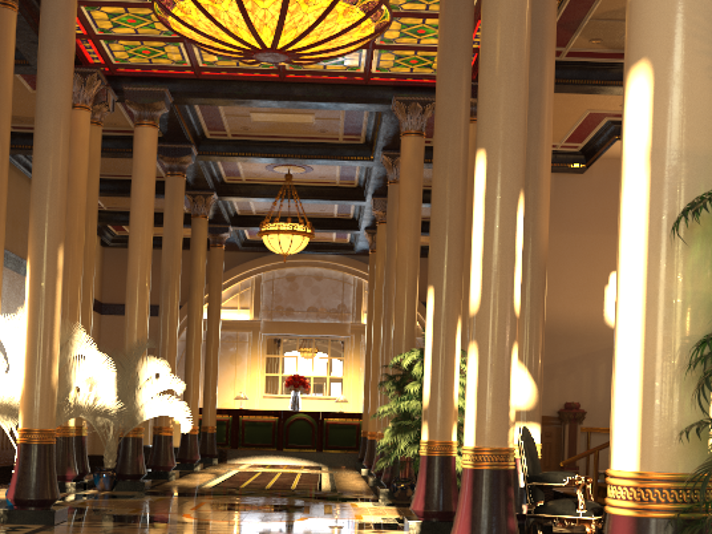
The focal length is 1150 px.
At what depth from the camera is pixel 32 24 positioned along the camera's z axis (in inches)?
584

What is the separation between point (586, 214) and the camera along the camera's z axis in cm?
2245

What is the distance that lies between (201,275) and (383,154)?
19.0 ft

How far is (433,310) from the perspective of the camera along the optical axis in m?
11.3

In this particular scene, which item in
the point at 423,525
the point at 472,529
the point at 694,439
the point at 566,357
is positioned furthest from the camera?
the point at 566,357

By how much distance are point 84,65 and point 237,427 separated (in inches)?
597

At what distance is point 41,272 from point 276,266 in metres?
22.0

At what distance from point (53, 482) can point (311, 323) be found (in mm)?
22119

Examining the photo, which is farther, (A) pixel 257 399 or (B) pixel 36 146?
(A) pixel 257 399

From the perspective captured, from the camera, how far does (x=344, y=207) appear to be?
27746 mm

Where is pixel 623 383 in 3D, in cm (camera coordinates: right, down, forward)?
(90, 39, 384)

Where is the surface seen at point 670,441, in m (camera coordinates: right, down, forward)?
(1.03, 0.57, 3.72)

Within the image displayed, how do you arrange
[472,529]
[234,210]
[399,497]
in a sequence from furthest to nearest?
1. [234,210]
2. [399,497]
3. [472,529]

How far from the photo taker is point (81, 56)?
54.8 ft

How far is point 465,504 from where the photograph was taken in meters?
7.74

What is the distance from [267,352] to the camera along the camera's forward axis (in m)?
33.1

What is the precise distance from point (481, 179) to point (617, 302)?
417 centimetres

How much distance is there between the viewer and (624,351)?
12.7ft

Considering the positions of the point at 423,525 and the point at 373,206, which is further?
the point at 373,206

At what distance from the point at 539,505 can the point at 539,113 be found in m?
4.05

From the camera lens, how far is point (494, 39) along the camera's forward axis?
8154 millimetres

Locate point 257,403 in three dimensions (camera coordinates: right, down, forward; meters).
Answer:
(-2.74, 3.90, 32.78)

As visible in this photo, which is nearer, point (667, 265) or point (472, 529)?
point (667, 265)
